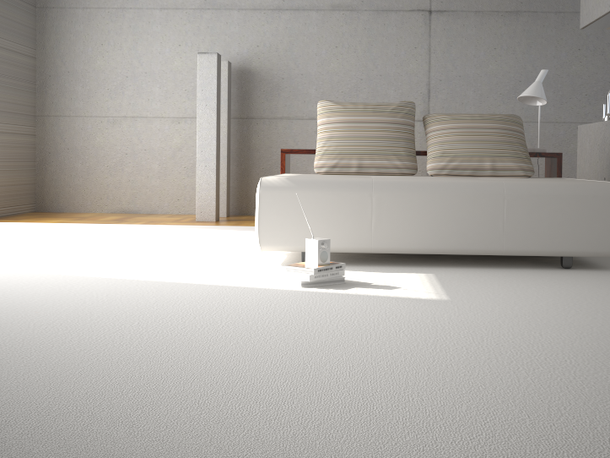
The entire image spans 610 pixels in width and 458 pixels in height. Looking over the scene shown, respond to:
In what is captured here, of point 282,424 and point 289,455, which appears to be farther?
point 282,424

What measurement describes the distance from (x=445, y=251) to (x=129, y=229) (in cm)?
329

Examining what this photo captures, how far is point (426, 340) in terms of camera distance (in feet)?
8.59

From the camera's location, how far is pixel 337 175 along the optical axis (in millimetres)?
5485

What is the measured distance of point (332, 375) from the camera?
2.20 m

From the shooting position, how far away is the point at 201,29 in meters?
8.32

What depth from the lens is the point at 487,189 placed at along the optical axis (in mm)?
4317

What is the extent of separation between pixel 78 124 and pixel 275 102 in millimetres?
2255

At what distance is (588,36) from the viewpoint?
26.2ft

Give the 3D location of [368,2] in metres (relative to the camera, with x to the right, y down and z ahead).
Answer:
(0.70, -2.52, 8.15)

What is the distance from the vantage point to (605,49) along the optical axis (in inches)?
315

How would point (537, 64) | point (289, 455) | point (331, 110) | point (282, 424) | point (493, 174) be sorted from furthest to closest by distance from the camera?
point (537, 64) > point (331, 110) > point (493, 174) > point (282, 424) > point (289, 455)

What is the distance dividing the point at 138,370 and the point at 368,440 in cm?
84

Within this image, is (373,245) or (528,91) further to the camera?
(528,91)

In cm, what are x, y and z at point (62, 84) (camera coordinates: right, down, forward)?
(-275, -164, 850)

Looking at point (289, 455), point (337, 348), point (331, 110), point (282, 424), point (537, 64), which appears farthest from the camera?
point (537, 64)

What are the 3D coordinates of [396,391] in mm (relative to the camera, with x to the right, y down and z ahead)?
(251, 439, 2047)

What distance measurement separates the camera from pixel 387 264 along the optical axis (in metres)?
4.53

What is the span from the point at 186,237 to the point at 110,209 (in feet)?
9.32

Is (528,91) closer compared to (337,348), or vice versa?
(337,348)

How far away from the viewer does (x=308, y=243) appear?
3.80m

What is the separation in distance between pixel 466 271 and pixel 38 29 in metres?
6.27

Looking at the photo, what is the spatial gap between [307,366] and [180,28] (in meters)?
6.75
